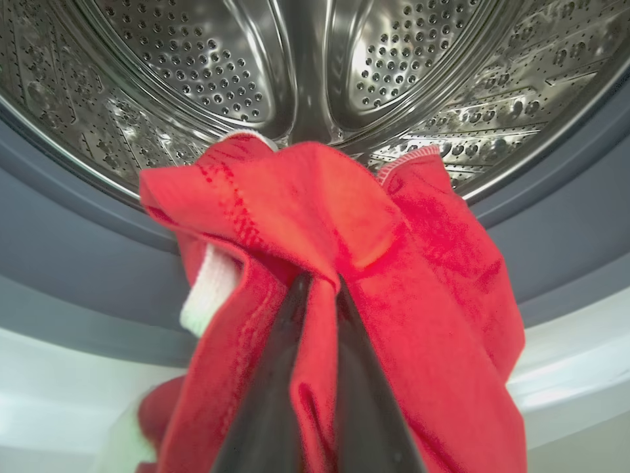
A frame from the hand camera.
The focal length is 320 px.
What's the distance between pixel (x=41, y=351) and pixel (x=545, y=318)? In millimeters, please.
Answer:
259 mm
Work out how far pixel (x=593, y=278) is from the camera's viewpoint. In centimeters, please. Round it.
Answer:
16 cm
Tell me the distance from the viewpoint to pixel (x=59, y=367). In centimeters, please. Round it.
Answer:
15 cm
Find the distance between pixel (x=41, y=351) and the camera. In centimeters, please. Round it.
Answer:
15 cm
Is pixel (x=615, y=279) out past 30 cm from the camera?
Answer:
nope
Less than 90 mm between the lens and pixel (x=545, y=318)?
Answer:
nope
